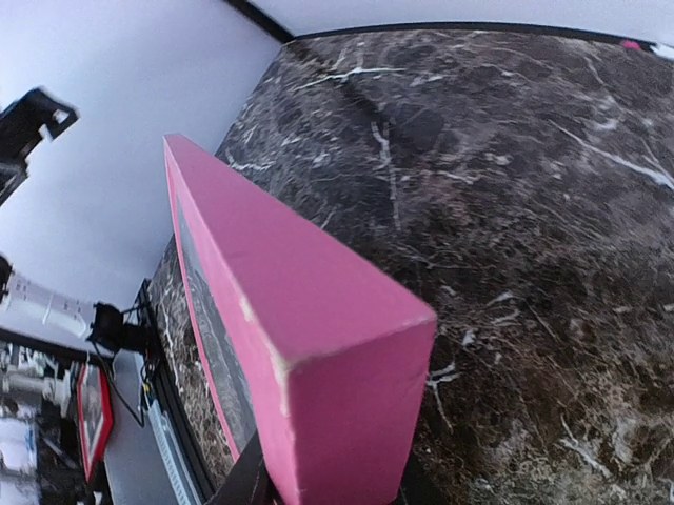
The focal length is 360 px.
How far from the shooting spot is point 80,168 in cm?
66.9

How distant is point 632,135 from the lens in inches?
8.43

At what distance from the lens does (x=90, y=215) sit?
72.1 centimetres

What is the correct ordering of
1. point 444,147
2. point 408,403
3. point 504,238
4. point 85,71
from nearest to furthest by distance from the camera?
point 408,403
point 504,238
point 444,147
point 85,71

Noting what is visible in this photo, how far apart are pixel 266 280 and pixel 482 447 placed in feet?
0.848

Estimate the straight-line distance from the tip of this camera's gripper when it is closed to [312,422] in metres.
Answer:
0.052

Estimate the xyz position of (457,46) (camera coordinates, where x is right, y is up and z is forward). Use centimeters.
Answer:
(16.3, 25.8, 38.1)

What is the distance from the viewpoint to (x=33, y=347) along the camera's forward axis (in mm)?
732

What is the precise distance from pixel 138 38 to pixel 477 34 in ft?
2.252

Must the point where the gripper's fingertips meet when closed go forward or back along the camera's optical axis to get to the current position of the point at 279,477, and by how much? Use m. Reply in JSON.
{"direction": "back", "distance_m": 0.031}

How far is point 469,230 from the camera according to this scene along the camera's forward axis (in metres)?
0.305

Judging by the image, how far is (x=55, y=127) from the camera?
311 mm

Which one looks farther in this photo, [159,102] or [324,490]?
[159,102]

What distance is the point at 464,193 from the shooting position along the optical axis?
31.9cm

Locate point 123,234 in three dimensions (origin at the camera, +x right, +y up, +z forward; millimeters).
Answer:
(-497, 47, 786)

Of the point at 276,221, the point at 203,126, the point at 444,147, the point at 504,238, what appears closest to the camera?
the point at 276,221

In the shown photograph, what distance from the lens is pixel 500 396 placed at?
0.239 m

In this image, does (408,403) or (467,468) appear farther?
(467,468)

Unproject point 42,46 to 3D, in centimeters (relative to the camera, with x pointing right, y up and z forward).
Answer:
(-59.7, 43.4, 50.6)

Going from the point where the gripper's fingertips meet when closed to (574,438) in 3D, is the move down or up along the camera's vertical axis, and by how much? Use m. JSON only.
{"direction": "down", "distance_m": 0.077}

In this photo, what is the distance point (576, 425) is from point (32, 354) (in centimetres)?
162.7

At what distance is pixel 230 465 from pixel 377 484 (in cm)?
3.2

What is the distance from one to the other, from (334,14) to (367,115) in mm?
303

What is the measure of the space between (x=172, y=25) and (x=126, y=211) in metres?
0.450

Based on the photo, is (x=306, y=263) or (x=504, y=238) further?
(x=504, y=238)

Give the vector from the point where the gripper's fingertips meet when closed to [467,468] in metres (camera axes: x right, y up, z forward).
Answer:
(0.109, -0.116, 0.140)

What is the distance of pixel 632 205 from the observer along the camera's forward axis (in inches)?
8.11
